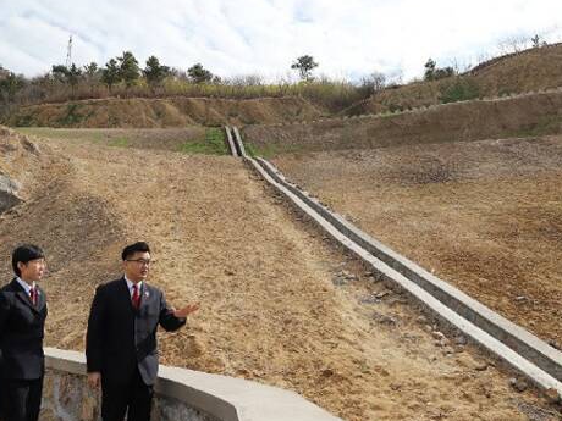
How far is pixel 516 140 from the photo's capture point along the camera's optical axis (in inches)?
744

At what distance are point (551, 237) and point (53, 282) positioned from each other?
28.9ft

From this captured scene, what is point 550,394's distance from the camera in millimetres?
4674

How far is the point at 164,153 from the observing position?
65.7 ft

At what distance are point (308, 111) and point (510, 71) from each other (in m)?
16.6

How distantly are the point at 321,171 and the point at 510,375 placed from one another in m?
13.1

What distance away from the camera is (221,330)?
249 inches

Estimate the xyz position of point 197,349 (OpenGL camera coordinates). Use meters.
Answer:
(-0.91, -1.52, -5.76)

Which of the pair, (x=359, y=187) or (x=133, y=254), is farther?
(x=359, y=187)

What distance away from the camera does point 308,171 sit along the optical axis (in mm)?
18038

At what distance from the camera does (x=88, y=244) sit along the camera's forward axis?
33.5ft

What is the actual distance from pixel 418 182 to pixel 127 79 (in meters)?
40.0

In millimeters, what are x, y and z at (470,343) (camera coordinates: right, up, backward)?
(2101, -1472, -5820)

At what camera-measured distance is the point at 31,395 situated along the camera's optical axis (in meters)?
3.80

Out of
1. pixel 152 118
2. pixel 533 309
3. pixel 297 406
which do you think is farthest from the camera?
pixel 152 118

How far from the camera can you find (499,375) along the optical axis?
5.16m

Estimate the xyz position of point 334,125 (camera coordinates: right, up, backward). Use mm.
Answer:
(2769, 4456, -27409)

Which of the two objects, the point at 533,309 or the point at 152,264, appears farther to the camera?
the point at 152,264

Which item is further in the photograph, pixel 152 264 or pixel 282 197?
pixel 282 197

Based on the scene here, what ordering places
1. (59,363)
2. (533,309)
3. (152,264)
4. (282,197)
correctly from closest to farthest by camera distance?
(59,363) → (533,309) → (152,264) → (282,197)

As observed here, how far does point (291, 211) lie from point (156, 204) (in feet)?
10.5

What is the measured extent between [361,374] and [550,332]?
2562mm

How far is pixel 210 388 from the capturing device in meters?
3.86
